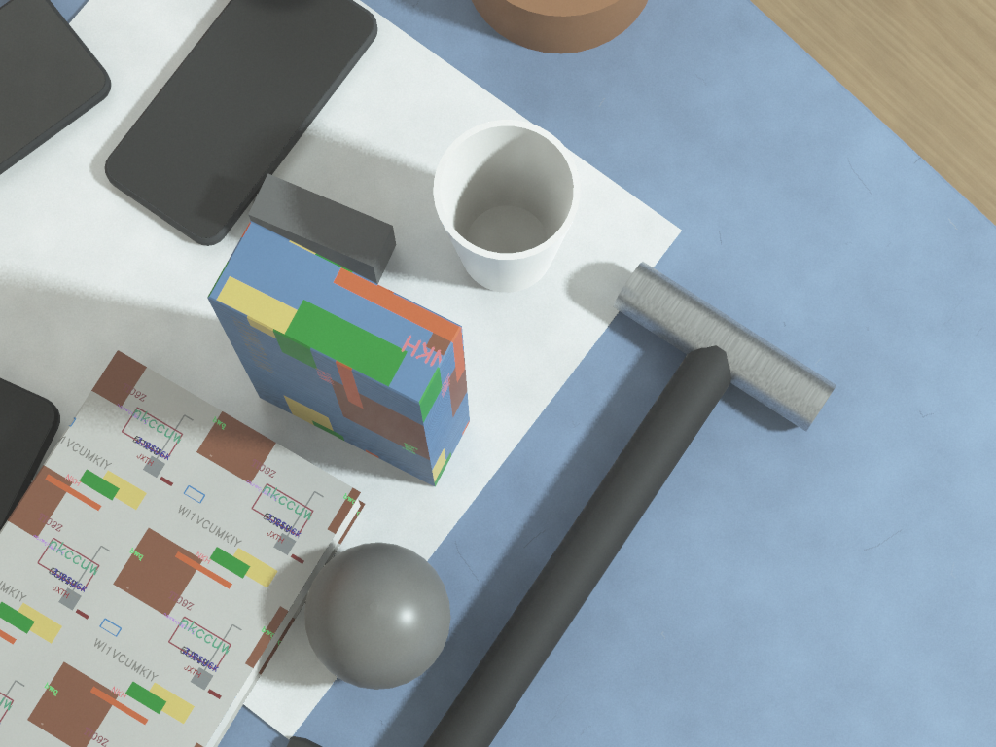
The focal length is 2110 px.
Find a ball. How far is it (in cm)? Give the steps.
Position in the image: (377, 616)
Edge pixels: (326, 667), (429, 564)
Size in the image = sqrt((429 - 326)**2 + (667 - 564)**2) = 146 px
Real size ~ 6.5 cm
Depth = focal length * real size / size in the image = 2110 * 6.5 / 146 = 93.9 cm
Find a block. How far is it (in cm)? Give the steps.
Position in the image: (325, 227)
Edge pixels: (258, 191), (389, 256)
Size in the image = sqrt((389 - 258)**2 + (256 - 191)**2) = 146 px
Real size ~ 7.0 cm
Depth = focal length * real size / size in the image = 2110 * 7.0 / 146 = 101.2 cm
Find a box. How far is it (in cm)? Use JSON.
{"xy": [344, 352], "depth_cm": 83.6}
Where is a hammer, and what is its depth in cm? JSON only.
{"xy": [630, 485], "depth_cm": 98.6}
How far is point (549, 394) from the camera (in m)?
1.023
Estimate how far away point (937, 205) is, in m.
1.046
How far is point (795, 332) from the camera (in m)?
1.031
